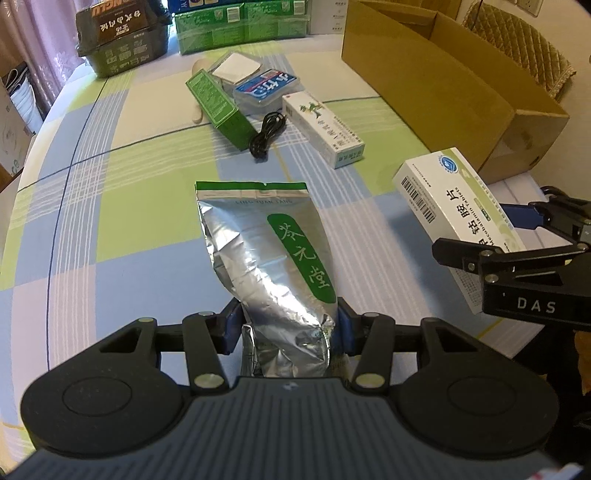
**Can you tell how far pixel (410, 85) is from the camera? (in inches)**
About 11.7 in from the camera.

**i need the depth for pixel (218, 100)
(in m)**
It's 0.265 m away.

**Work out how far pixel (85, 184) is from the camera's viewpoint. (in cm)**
About 27.9 cm from the camera.

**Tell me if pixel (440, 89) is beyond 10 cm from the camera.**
Yes.

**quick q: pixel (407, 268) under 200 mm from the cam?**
No.

